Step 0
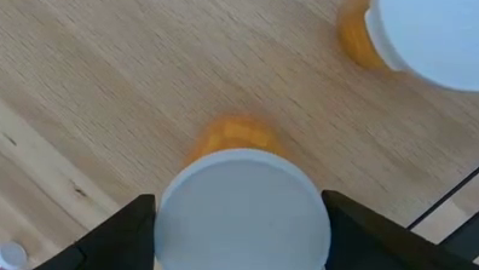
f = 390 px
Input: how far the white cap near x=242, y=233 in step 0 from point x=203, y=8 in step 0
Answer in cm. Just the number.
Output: 9.1
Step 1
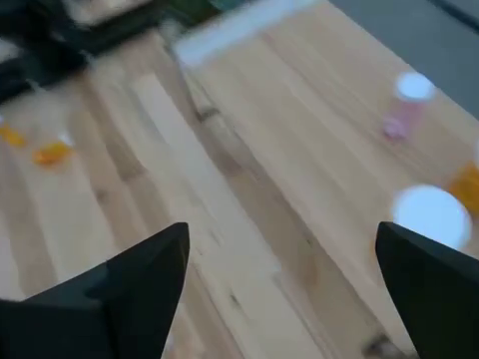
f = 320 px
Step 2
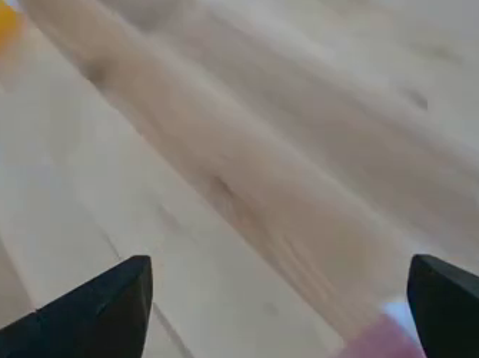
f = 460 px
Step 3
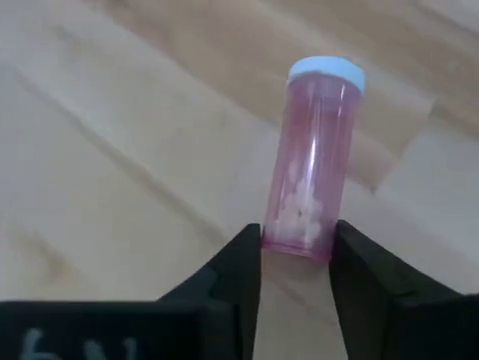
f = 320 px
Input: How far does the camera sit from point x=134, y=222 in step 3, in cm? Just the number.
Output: 12.2
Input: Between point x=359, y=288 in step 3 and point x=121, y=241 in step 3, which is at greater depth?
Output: point x=121, y=241 in step 3
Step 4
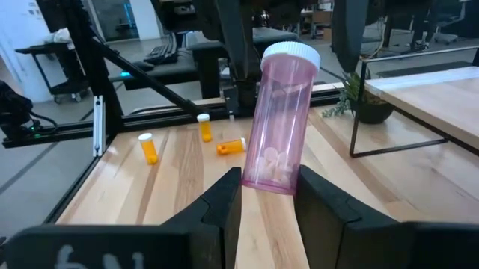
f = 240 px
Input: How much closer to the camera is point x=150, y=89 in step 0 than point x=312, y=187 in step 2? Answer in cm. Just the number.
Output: 3.4
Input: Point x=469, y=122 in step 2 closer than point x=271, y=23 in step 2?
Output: yes
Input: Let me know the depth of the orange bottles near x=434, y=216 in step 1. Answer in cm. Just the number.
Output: 19.7
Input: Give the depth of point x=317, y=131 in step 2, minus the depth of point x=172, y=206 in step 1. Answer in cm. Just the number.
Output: -26.2
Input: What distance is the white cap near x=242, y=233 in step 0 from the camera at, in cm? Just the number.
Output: 9.3
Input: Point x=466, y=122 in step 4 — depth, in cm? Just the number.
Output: 25.0
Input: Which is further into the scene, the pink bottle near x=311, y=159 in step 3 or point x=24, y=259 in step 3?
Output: point x=24, y=259 in step 3
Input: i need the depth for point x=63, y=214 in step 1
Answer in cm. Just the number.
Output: 48.6
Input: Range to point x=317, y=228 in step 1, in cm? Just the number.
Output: 27.2
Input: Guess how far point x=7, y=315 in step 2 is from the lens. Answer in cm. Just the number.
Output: 20.4
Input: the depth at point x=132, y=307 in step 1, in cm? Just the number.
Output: 6.8
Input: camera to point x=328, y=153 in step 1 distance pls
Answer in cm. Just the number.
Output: 30.1
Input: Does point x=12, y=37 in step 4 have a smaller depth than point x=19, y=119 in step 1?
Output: no
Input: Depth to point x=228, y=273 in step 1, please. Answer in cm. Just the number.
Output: 41.1
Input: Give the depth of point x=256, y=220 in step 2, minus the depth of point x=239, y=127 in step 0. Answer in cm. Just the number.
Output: 4.4
